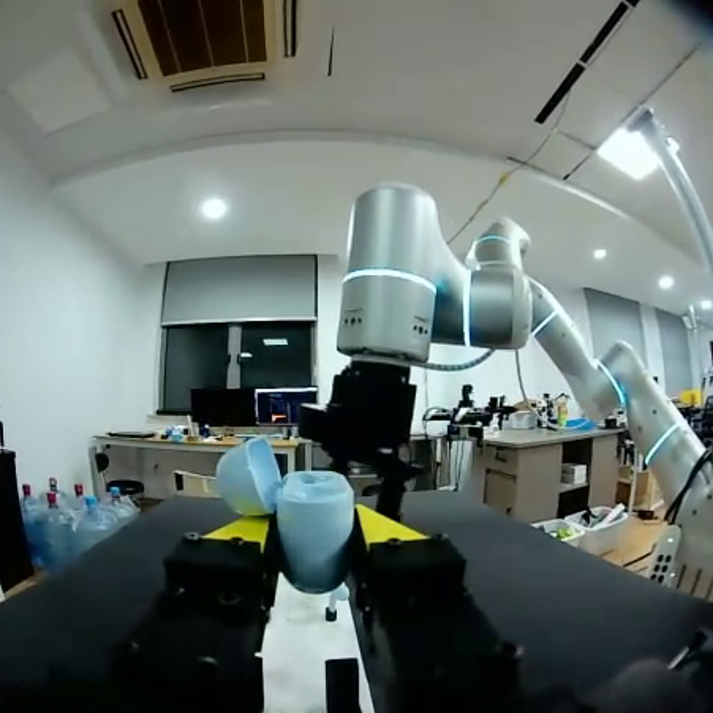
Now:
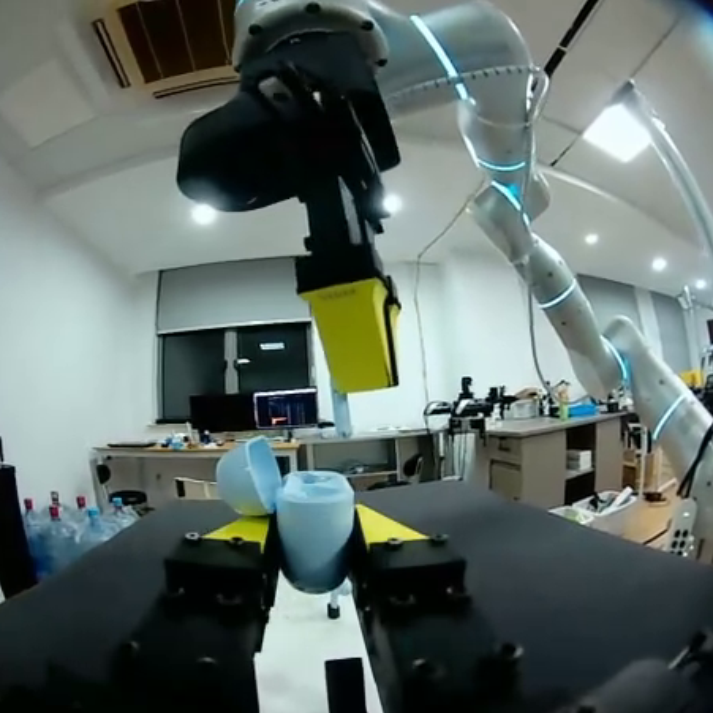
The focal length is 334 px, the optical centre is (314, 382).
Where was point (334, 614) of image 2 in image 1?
[331, 617]
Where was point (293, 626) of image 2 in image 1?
[292, 627]
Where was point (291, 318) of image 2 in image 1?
[296, 316]
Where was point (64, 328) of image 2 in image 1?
[69, 315]
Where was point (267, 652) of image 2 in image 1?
[268, 651]
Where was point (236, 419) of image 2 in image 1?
[236, 414]
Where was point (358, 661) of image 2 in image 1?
[354, 662]
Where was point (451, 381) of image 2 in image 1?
[452, 388]
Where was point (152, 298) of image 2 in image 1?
[159, 289]
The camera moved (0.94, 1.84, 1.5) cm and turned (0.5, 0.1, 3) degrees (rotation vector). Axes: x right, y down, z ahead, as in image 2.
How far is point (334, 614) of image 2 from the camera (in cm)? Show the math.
Same point in image 1: (331, 617)
Lens distortion: too large to triangulate
Depth ≈ 22.8 cm
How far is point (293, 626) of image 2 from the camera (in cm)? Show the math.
Same point in image 1: (292, 627)
Lens distortion: too large to triangulate
Depth ≈ 21.7 cm
